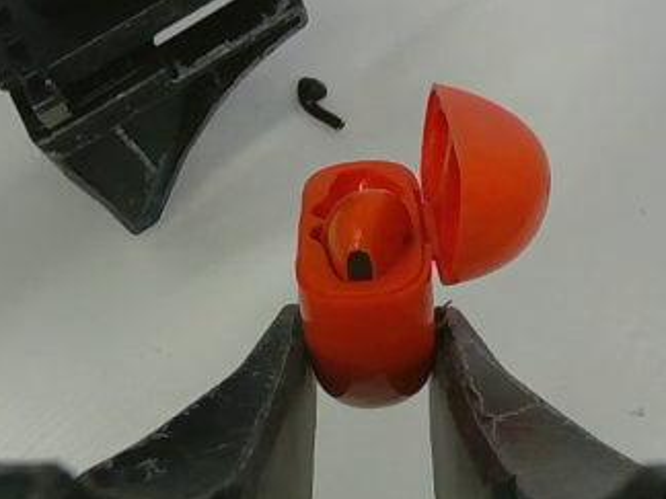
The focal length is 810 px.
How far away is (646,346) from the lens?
363 millimetres

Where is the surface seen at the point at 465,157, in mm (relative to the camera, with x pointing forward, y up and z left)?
(110, 13, -18)

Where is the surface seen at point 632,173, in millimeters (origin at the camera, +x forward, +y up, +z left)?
(409, 40, -156)

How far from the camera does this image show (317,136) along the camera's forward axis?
0.394 meters

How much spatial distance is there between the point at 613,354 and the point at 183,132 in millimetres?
212

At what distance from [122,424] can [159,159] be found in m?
0.104

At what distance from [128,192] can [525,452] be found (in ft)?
0.843

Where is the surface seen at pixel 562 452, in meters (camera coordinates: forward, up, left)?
(0.082, -0.021, -0.024)

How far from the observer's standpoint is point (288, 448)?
3.76 inches

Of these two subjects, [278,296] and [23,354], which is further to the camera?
[278,296]

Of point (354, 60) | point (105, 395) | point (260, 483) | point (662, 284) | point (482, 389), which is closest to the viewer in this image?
point (260, 483)

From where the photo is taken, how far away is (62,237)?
35.2 centimetres

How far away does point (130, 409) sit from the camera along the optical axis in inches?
12.65

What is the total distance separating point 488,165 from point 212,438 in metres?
0.052

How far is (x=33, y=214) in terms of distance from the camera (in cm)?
35.5

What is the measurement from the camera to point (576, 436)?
87 millimetres

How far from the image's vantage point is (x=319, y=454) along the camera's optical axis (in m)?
0.322

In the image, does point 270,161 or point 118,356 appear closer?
point 118,356

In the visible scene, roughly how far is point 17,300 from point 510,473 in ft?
0.981

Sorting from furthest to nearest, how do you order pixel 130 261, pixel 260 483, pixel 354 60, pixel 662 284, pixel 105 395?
pixel 354 60 → pixel 662 284 → pixel 130 261 → pixel 105 395 → pixel 260 483

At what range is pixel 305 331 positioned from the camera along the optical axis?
0.403 ft

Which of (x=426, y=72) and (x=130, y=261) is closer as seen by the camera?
(x=130, y=261)
